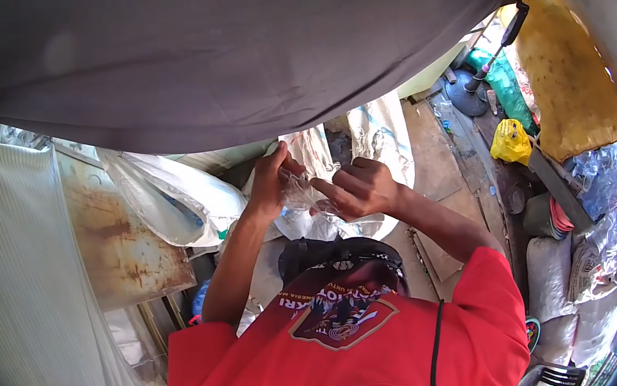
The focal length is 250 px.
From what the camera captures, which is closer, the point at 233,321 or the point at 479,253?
the point at 479,253

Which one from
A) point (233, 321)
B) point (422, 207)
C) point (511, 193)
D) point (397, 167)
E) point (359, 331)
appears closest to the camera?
point (359, 331)

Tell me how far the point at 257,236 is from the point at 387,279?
275 mm

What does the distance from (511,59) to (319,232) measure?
1.894m

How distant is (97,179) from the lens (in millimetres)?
791

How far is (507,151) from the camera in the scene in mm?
1290

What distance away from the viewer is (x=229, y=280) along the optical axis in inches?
15.15

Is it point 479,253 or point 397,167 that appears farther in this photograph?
point 397,167

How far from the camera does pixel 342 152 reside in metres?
1.327

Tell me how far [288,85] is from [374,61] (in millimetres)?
310

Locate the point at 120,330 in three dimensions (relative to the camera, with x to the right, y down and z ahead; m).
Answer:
(-0.840, 0.664, 0.737)

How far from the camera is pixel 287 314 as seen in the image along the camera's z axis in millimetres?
377

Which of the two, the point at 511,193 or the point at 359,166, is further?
the point at 511,193

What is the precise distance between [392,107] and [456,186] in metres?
0.859

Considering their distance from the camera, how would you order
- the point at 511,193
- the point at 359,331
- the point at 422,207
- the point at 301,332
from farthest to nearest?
the point at 511,193, the point at 422,207, the point at 301,332, the point at 359,331

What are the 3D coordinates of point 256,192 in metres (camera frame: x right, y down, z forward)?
(-0.077, 0.000, 0.362)

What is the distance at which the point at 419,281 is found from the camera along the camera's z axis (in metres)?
1.415

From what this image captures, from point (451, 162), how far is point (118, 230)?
1.925 meters

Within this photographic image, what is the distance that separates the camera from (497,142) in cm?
133.2

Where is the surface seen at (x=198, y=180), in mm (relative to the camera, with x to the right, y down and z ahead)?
(-487, -46, 1005)

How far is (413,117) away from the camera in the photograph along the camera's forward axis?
146.6 centimetres

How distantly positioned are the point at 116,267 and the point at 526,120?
2.572 m

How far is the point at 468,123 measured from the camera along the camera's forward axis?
4.799 feet
